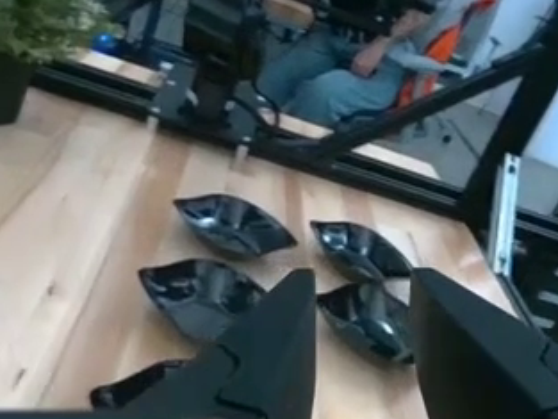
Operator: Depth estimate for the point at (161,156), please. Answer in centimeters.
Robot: 61.7 centimeters
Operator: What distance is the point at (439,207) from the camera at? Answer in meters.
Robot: 0.722 meters
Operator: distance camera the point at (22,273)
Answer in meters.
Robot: 0.403 meters
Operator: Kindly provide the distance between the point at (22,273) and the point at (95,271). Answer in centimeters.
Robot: 4.8 centimeters
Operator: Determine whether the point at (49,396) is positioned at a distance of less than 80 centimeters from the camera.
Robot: yes
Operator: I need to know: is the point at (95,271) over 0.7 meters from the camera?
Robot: no
